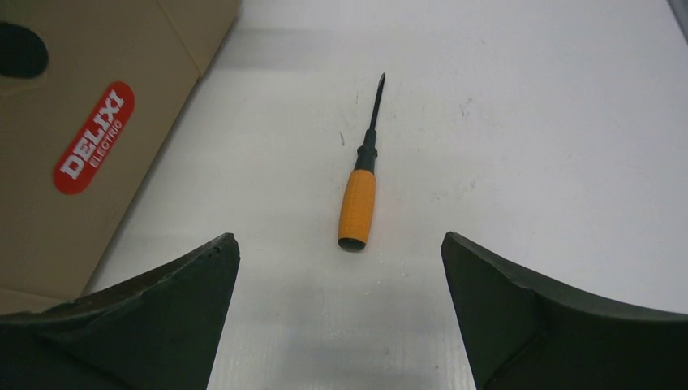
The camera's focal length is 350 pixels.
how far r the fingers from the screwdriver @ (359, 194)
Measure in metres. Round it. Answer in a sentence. The gap between the jaw tips and the screwdriver is about 0.09 metres.
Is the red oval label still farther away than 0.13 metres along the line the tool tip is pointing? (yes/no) No
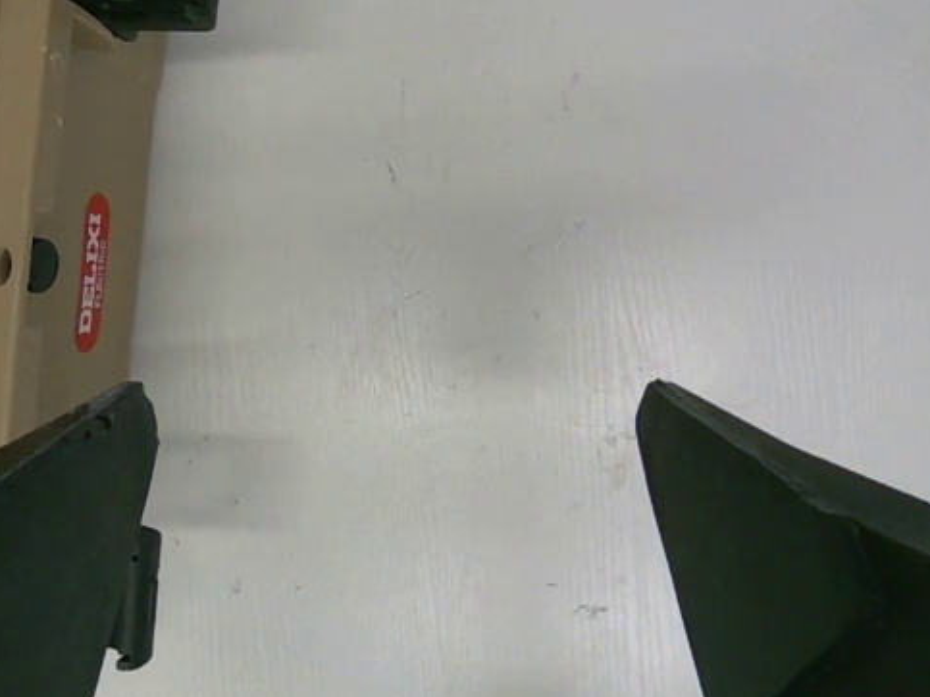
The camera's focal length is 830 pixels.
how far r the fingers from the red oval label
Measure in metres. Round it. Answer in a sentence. The gap between the jaw tips and the red oval label is about 0.30 metres.
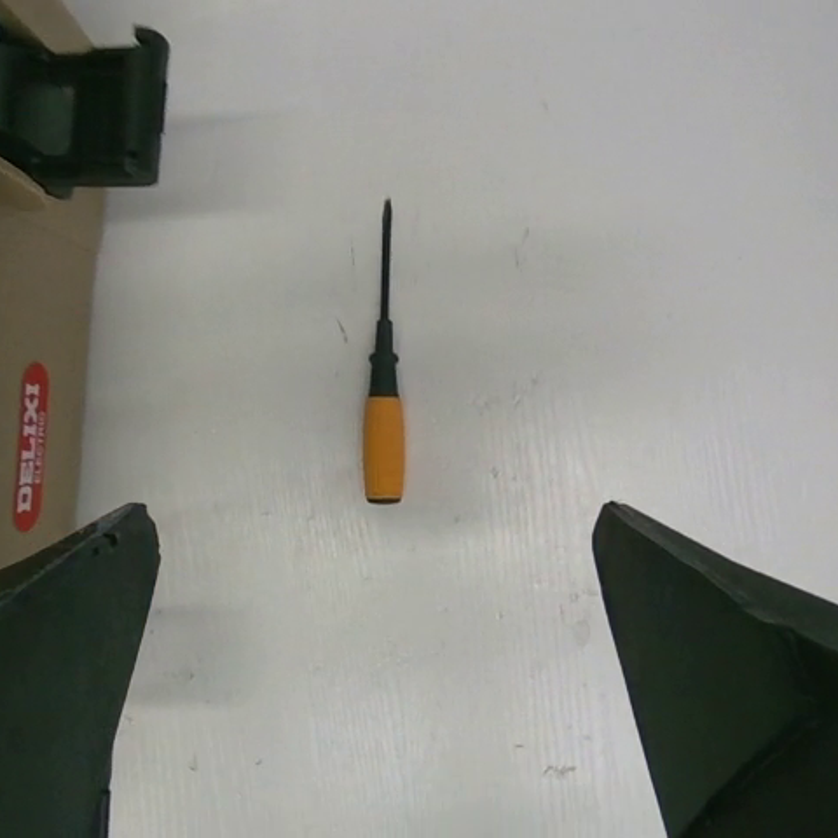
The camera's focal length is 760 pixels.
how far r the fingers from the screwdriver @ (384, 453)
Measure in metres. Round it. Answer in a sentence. The gap between the jaw tips and the screwdriver is about 0.24 metres.
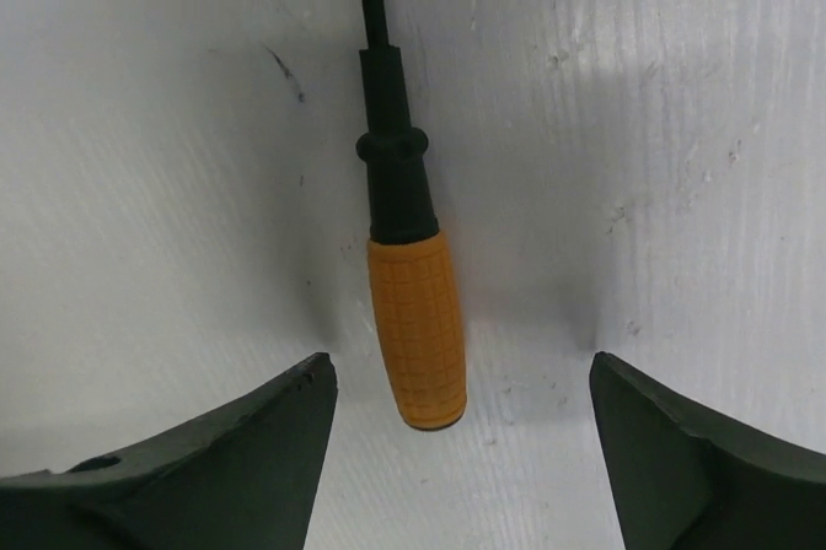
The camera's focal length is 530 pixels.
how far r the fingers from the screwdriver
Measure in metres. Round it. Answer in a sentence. The gap between the jaw tips and the screwdriver is about 0.04 metres.
